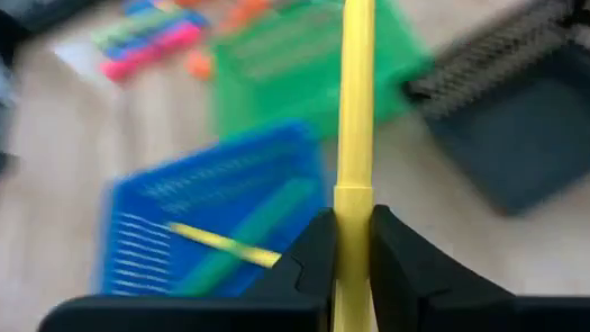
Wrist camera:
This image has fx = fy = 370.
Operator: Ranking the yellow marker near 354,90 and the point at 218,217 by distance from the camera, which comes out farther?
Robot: the point at 218,217
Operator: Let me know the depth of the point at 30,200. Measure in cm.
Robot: Close to 38.5 centimetres.
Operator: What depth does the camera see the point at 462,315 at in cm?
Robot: Around 4.6 centimetres.
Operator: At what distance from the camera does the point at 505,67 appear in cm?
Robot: That's 25.0 centimetres.
